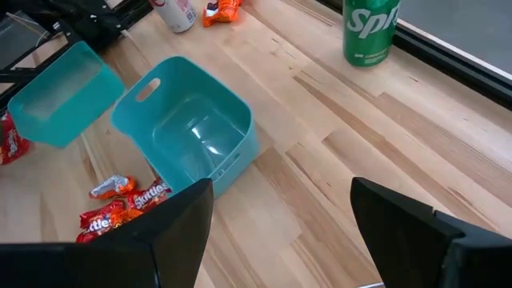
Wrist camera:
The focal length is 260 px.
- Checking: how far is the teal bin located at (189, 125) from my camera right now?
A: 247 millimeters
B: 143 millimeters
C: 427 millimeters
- C
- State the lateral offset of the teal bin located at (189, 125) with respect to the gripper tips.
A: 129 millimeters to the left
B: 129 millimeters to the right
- A
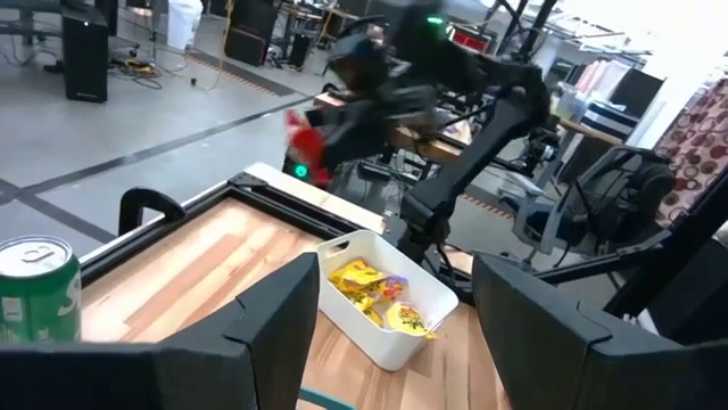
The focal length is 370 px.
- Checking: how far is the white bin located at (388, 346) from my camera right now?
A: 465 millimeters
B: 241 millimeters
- A
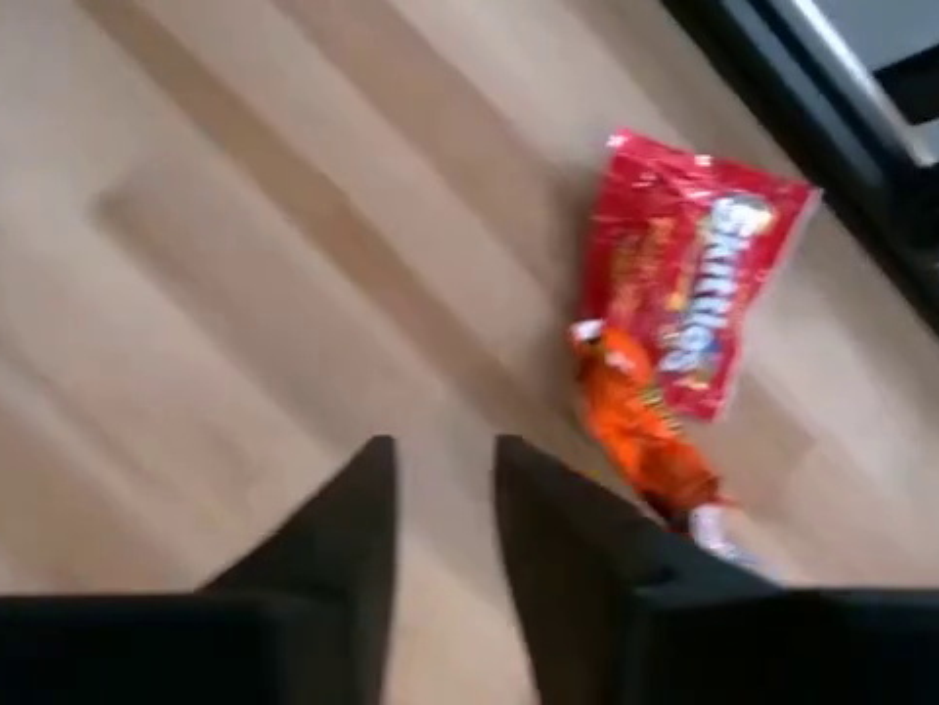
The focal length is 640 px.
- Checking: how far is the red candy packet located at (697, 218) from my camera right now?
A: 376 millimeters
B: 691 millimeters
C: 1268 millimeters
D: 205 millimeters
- D
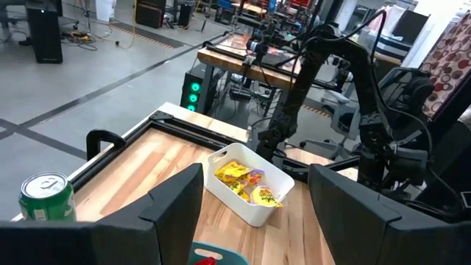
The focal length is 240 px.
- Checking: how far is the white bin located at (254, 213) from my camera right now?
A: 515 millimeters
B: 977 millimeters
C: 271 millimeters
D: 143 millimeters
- A
